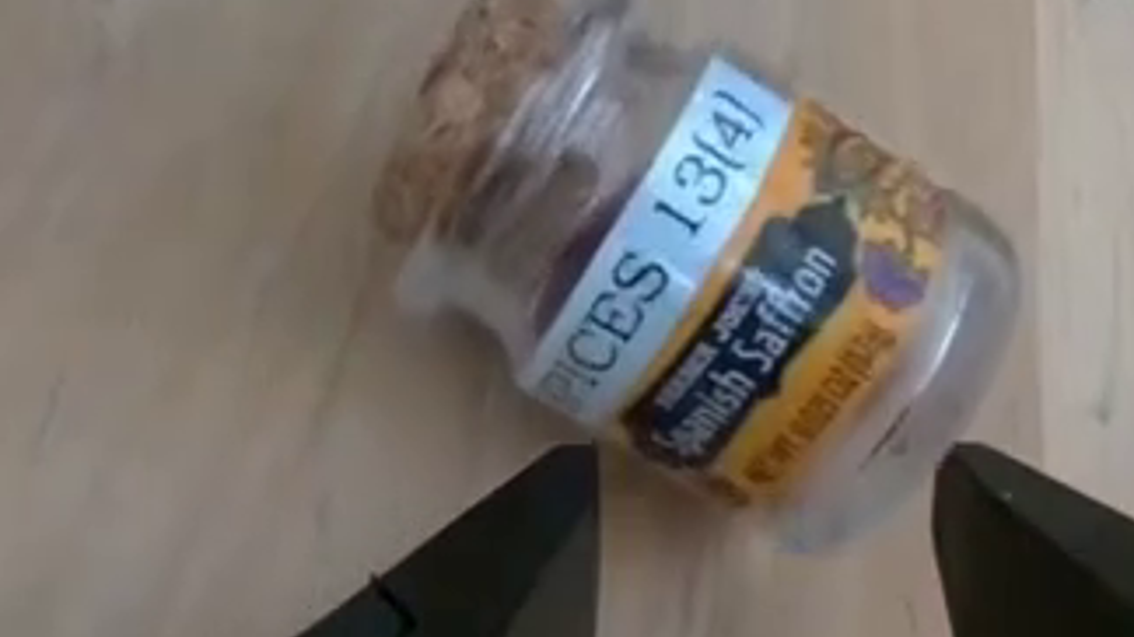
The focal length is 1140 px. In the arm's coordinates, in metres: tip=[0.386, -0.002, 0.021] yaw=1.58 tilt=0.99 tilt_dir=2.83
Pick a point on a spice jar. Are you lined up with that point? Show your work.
Spice jar: pixel (729, 281)
Spot straight below the gripper: (763, 484)
Error right in the image: about -0.012 m
Error up in the image: about 0.011 m
Image right, in the arm's axes = (cos(yaw), sin(yaw)) = (cos(1.58), sin(1.58)) = (-0.009, 1.000)
Image up, in the arm's axes = (-sin(yaw), cos(yaw)) = (-1.000, -0.009)
Move = error right * image right + error up * image up = -0.012 * (-0.009, 1.000) + 0.011 * (-1.000, -0.009) = (-0.011, -0.012) m
Goal = tip + move = (0.386, -0.002) + (-0.011, -0.012) = (0.375, -0.014) m
Distance to move = sqrt((-0.011)^2 + (-0.012)^2) = 0.016 m
Lined up (within 0.02 m)? 0.016 < 0.02, so yes
